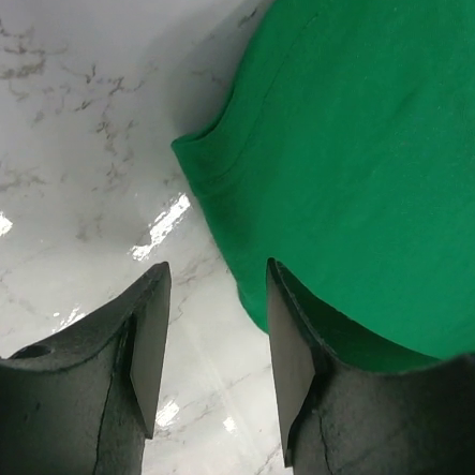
Lateral shift needed to align the end effector with the green t-shirt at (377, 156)? A rough figure will do. Tell me briefly.

68 millimetres right, roughly.

What is the forward (approach-axis) distance from the jaw tips to the green t-shirt? A rough figure will do. Tell me briefly.

Around 52 millimetres forward.

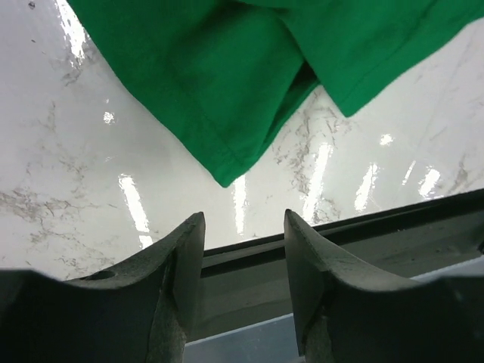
Lateral shift needed to align the end effector with the cloth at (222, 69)? A rough figure will do. Tell me briefly.

9 millimetres left, roughly.

What is the forward (approach-axis) distance from the jaw tips to the cloth? A rough figure will do. Tell me briefly.

Around 43 millimetres forward.

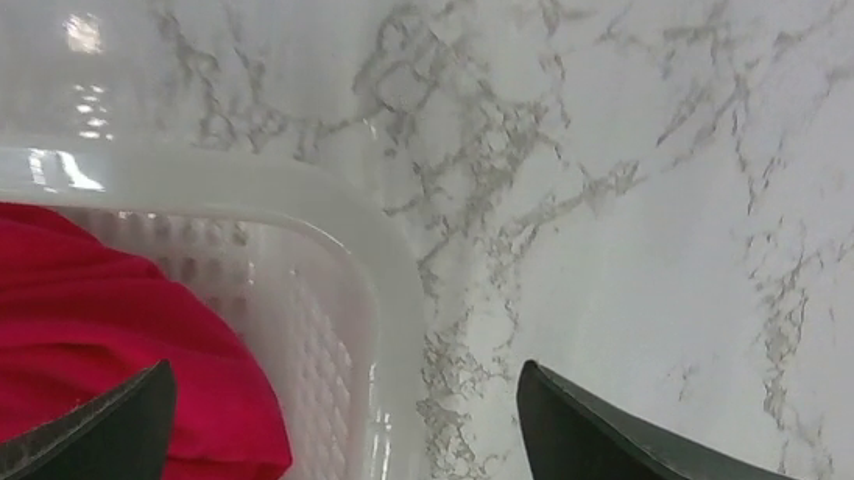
Lateral shift needed to align the end effector with the cloth at (0, 317)? A rough figure will do. Tell me briefly.

104 millimetres left, roughly.

What is the forward (approach-axis) distance from the jaw tips to the cloth at (0, 317)? A rough figure will do. Tell me briefly.

Around 33 millimetres forward.

